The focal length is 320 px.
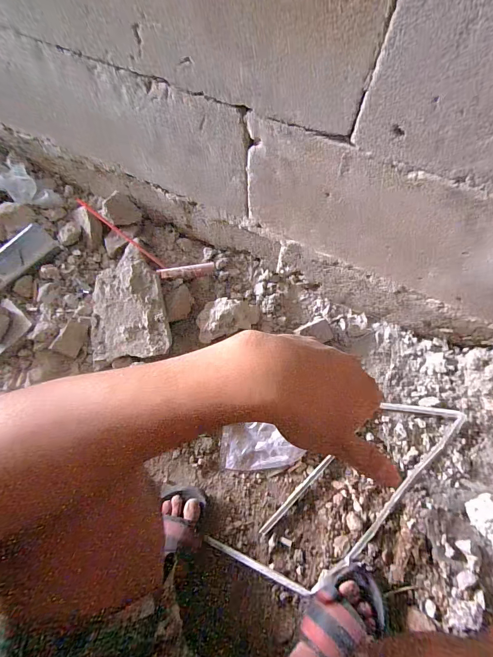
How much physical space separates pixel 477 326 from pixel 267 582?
1.799ft

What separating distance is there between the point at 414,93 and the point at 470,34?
5.1cm

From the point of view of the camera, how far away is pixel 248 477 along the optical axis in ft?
1.918

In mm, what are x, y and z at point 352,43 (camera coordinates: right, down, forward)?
(88, -238, 265)

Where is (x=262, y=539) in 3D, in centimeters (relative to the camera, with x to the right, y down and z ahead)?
(2.8, 36.9, 55.5)

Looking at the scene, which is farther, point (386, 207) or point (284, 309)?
point (284, 309)

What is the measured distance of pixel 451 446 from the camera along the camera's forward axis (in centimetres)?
57.1

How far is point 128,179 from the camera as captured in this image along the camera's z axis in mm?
615

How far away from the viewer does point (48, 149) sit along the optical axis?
2.114 feet

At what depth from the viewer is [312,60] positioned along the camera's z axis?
0.950 feet

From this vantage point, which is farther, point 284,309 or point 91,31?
point 284,309

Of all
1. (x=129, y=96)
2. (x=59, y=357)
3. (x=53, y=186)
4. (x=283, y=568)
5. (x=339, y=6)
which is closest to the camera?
(x=339, y=6)

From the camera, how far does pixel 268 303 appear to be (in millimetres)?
666

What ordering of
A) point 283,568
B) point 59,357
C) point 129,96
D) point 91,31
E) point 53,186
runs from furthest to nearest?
point 53,186, point 59,357, point 283,568, point 129,96, point 91,31

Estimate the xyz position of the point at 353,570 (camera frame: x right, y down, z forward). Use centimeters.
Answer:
(17.1, 38.8, 50.8)

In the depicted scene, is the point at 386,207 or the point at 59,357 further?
the point at 59,357

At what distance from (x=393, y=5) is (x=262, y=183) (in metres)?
0.240

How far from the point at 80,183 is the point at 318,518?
831mm

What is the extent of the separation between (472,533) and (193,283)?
667 millimetres

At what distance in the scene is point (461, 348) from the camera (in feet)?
1.998

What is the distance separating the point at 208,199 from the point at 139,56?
21.5cm

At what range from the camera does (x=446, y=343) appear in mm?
612

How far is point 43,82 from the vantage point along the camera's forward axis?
1.581 ft
